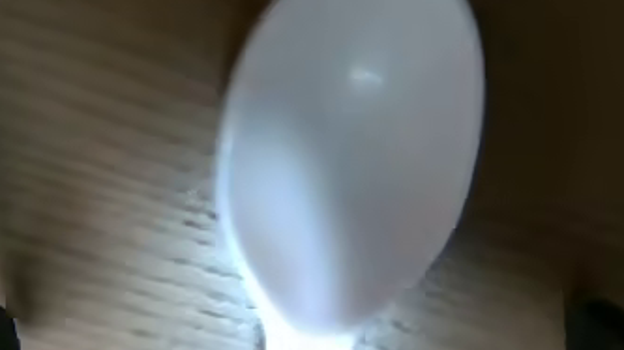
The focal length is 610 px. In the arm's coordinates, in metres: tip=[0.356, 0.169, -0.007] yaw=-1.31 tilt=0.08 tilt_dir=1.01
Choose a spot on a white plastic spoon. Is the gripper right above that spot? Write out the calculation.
White plastic spoon: at (351, 161)
Going straight down, the gripper lands at: (304, 330)
Error right in the image ≈ 0.006 m
Error up in the image ≈ 0.030 m
Image right, in the arm's axes = (cos(yaw), sin(yaw)) = (cos(-1.31), sin(-1.31)) = (0.258, -0.966)
Image up, in the arm's axes = (-sin(yaw), cos(yaw)) = (0.966, 0.258)
Move = error right × image right + error up × image up = 0.006 × (0.258, -0.966) + 0.030 × (0.966, 0.258) = (0.031, 0.002) m
Target = tip + move = (0.356, 0.169) + (0.031, 0.002) = (0.387, 0.171) m
Distance to move = √(0.031² + 0.002²) = 0.031 m
Lined up (within 0.02 m)? 0.031 ≥ 0.02, so no
